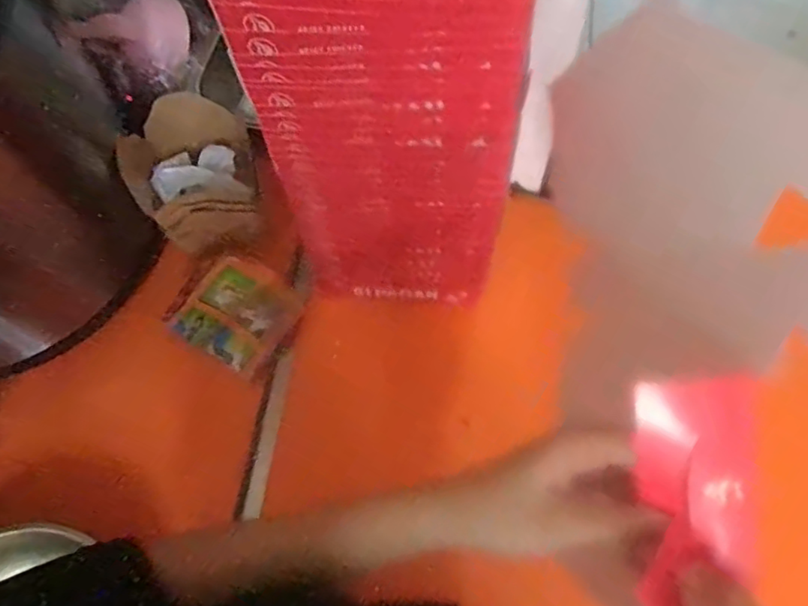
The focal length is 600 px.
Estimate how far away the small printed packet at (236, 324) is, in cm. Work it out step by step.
Edge pixels: (302, 267), (225, 365)
Physical span ≈ 13.4 cm
Span in pixels = √((302 − 225)² + (365 − 267)²) = 125 px
Distance = focal length × physical span ÷ span in pixels = 600 × 13.4 ÷ 125 = 64.3 cm
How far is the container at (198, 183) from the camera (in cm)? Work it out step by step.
Edge pixels: (189, 91), (189, 254)
Physical span ≈ 17.1 cm
Span in pixels = 254 − 91 = 163 px
Distance = focal length × physical span ÷ span in pixels = 600 × 17.1 ÷ 163 = 62.9 cm
